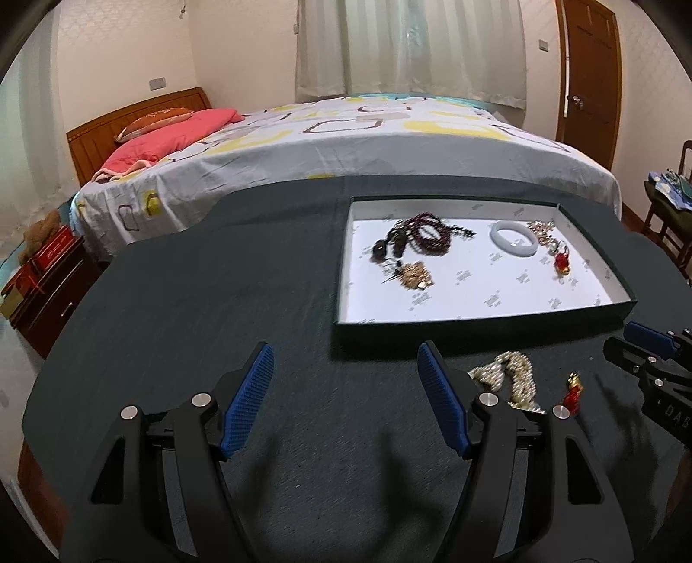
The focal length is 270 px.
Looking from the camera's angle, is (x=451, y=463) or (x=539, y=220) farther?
(x=539, y=220)

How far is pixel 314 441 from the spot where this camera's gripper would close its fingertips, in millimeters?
83

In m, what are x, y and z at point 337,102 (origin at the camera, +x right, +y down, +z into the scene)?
(-0.054, -1.088, 1.381)

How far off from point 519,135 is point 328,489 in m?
0.85

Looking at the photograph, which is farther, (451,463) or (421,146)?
(421,146)

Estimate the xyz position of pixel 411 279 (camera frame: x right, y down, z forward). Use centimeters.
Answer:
(6.3, 0.0, 25.7)

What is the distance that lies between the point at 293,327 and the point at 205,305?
113 mm

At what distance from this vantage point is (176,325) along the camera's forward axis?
246 millimetres

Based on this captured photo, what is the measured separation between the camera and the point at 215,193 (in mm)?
612

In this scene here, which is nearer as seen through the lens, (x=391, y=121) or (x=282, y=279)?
(x=282, y=279)

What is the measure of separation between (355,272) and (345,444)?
173 mm

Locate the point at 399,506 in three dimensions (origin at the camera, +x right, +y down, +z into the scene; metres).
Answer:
(0.033, 0.139, 0.117)

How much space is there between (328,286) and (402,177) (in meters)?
0.35

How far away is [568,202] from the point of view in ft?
1.36

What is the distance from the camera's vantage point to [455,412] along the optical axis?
0.07 meters

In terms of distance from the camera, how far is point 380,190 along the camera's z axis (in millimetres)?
464

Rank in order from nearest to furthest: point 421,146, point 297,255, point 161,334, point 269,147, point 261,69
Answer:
1. point 161,334
2. point 297,255
3. point 421,146
4. point 269,147
5. point 261,69

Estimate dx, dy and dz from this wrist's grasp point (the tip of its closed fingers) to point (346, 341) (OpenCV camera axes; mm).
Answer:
(0, 13, 71)

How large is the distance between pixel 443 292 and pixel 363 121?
659 mm

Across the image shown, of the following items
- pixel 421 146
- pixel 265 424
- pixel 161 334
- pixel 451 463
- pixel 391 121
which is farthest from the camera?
pixel 391 121

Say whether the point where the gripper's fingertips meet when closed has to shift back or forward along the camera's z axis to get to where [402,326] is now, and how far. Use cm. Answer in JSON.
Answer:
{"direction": "forward", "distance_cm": 5.3}

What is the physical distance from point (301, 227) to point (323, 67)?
5.779 ft

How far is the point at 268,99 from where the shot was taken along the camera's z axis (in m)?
1.66

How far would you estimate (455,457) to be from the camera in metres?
0.14

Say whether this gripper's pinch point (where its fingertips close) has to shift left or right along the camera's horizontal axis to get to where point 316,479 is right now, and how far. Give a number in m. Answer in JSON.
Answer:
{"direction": "left", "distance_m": 0.019}

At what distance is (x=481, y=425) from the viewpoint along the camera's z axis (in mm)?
65

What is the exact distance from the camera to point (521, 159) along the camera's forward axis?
1.526 ft
